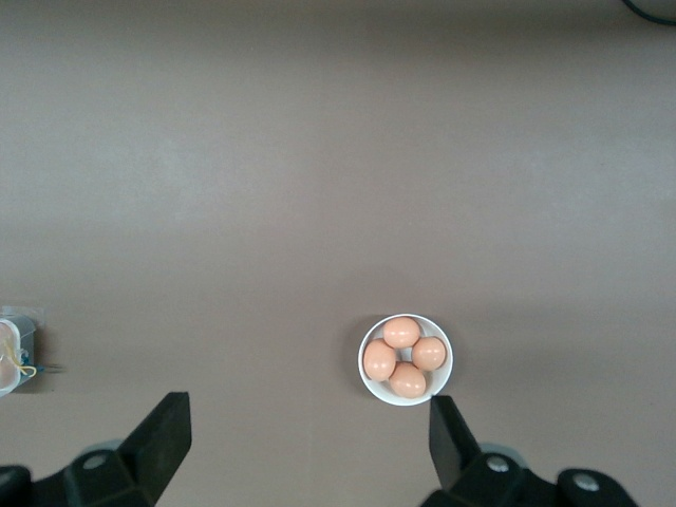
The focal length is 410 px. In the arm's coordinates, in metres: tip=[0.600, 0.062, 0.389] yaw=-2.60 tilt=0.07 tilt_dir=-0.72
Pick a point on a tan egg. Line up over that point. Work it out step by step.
Tan egg: pixel (407, 382)
Spot straight below the gripper: (336, 285)
Offset right in the image ≈ 0.087 m
Offset up in the image ≈ -0.117 m
Image right, in the arm's axes = (cos(yaw), sin(yaw)) = (cos(-2.60), sin(-2.60)) = (-0.857, -0.516)
Image up, in the arm's axes = (-sin(yaw), cos(yaw)) = (0.516, -0.857)
Move = offset right × image right + offset up × image up = 0.087 × (-0.857, -0.516) + (-0.117) × (0.516, -0.857) = (-0.135, 0.055) m
Target = tip + move = (0.600, 0.062) + (-0.135, 0.055) = (0.465, 0.117) m
Distance to move = √((-0.135)² + 0.055²) = 0.146 m
Lined up before moving (within 0.02 m)? 0.146 ≥ 0.02, so no
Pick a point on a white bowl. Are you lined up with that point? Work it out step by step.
White bowl: pixel (437, 377)
Spot straight below the gripper: (336, 285)
Offset right in the image ≈ 0.130 m
Offset up in the image ≈ -0.118 m
Image right, in the arm's axes = (cos(yaw), sin(yaw)) = (cos(-2.60), sin(-2.60)) = (-0.857, -0.516)
Image up, in the arm's axes = (-sin(yaw), cos(yaw)) = (0.516, -0.857)
Move = offset right × image right + offset up × image up = 0.130 × (-0.857, -0.516) + (-0.118) × (0.516, -0.857) = (-0.172, 0.034) m
Target = tip + move = (0.600, 0.062) + (-0.172, 0.034) = (0.428, 0.096) m
Distance to move = √((-0.172)² + 0.034²) = 0.175 m
Lined up (within 0.02 m)? 0.175 ≥ 0.02, so no
